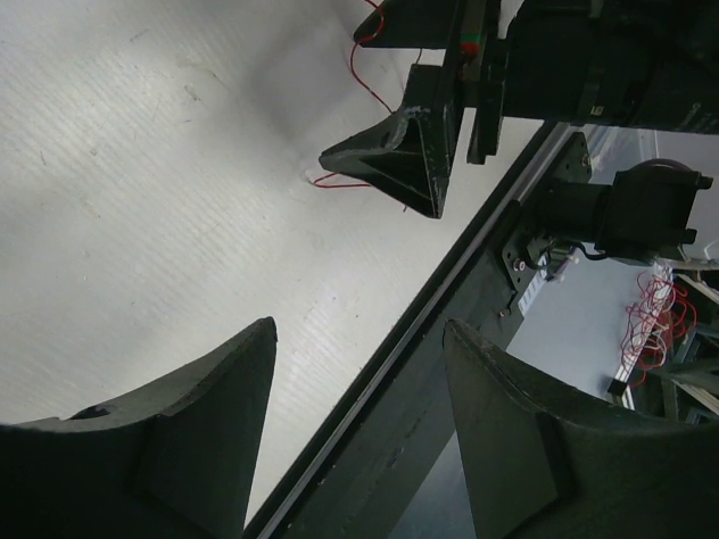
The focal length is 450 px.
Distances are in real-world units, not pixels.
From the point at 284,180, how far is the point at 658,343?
913 mm

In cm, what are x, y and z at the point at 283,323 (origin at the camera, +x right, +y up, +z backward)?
(-5.2, -3.7, -30.4)

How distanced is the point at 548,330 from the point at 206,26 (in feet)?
1.686

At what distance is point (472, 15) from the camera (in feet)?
0.550

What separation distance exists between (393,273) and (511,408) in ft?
0.942

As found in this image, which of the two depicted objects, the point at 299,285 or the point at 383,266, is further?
the point at 383,266

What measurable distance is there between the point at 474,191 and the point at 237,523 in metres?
0.367

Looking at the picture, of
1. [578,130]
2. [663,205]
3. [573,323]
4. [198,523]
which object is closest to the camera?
[198,523]

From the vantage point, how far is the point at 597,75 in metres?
0.187

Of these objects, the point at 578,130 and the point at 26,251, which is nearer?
the point at 26,251

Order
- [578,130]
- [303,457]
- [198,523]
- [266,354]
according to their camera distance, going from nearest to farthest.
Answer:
[198,523]
[266,354]
[303,457]
[578,130]

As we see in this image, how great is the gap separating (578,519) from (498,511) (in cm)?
3.1

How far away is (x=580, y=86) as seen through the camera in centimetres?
19.2

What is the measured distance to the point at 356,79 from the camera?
30.4 cm

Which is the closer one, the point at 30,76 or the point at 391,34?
the point at 30,76

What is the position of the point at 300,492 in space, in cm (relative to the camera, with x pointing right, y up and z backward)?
(-4.7, -17.8, -35.1)

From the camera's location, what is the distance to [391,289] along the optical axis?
1.210ft

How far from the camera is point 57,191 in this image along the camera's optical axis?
206mm

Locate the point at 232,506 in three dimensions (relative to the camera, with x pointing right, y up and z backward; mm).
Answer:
(-29, -54, -100)

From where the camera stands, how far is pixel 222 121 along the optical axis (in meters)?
0.250

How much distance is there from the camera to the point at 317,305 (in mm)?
321

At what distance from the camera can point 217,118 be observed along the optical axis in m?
0.248

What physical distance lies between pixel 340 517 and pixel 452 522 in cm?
19.9
